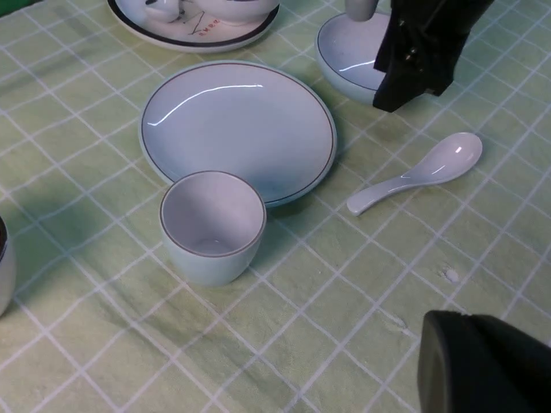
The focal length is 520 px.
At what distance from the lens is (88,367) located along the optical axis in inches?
13.91

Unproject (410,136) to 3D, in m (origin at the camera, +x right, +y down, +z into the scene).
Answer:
(0.136, -0.070, 0.526)

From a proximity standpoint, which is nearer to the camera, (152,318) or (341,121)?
(152,318)

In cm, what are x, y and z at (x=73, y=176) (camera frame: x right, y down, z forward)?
(-17.2, -2.5, 44.2)

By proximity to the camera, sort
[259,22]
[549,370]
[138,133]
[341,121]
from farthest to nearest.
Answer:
[259,22] > [341,121] > [138,133] > [549,370]

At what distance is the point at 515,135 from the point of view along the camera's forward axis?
549mm

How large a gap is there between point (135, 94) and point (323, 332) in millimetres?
292

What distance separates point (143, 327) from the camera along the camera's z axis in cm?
37.3

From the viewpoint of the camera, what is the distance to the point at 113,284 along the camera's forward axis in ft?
1.281

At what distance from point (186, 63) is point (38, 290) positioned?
278mm

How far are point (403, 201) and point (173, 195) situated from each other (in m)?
0.222

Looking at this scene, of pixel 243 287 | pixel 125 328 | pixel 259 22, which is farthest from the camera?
pixel 259 22

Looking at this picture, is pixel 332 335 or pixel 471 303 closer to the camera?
pixel 332 335

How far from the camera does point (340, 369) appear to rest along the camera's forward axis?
37.7cm

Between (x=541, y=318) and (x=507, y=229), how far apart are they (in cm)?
8.6

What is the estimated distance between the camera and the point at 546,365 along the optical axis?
0.308ft

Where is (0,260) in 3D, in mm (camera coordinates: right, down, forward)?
(-164, 32, 309)

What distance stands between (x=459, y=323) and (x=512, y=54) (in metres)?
0.616

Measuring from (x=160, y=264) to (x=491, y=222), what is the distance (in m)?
0.297

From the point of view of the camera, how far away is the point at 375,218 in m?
0.461

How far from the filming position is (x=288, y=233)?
438mm

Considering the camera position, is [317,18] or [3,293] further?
[317,18]

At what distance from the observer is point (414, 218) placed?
1.531 ft
